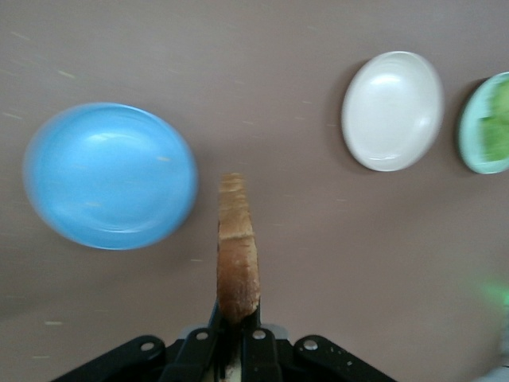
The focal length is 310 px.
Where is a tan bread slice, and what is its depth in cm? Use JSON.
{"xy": [237, 255], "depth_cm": 12.8}
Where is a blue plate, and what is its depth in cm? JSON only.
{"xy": [110, 173], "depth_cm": 41.7}
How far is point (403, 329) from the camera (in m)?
0.710
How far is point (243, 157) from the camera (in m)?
0.480
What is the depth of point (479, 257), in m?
0.735
